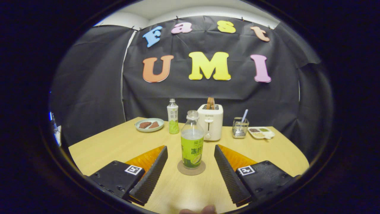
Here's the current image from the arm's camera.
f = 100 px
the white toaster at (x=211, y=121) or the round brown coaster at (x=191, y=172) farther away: The white toaster
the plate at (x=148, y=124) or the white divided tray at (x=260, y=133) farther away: The plate
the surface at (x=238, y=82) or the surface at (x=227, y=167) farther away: The surface at (x=238, y=82)
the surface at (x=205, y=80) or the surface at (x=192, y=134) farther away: The surface at (x=205, y=80)
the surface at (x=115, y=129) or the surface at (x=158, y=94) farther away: The surface at (x=158, y=94)
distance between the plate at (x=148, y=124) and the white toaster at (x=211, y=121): 44 cm
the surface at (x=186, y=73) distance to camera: 72 cm
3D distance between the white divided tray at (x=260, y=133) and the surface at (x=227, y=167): 52 cm
